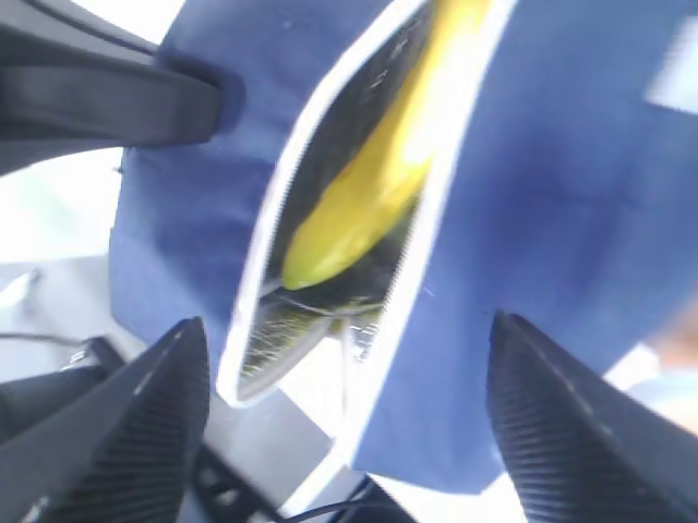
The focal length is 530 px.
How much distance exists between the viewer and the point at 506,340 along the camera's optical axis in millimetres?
107

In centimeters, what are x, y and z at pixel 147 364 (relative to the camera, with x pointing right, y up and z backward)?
(-3.6, -2.2, -9.5)

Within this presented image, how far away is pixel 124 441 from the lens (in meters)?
0.080

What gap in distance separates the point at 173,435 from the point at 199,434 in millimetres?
15

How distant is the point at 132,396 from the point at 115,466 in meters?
0.012

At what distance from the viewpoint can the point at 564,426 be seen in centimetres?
8.4

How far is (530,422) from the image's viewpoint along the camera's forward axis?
98mm

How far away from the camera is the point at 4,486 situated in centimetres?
6.2

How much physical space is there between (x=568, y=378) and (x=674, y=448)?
21mm

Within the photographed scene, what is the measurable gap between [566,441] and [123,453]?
6.7 centimetres

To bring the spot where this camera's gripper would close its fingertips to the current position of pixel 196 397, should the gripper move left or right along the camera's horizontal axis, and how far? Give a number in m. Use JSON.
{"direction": "left", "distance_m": 0.031}

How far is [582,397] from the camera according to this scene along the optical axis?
0.084 m

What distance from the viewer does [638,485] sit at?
6.3 centimetres

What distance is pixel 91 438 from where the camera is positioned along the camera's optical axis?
7.4 centimetres

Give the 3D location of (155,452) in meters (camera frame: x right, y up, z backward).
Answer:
(-0.033, -0.036, -0.092)

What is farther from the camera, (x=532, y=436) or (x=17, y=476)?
(x=532, y=436)

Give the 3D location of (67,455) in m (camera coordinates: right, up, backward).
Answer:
(-0.037, -0.028, -0.069)

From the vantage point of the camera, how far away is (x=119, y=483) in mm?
77

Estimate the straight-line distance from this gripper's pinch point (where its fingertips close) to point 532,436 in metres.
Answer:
0.043

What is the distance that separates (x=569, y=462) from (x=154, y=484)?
0.222 ft

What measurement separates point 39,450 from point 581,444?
75 millimetres

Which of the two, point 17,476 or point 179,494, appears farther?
point 179,494

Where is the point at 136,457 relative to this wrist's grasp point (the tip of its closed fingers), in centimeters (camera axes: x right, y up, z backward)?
(-3.2, -0.8, 3.7)
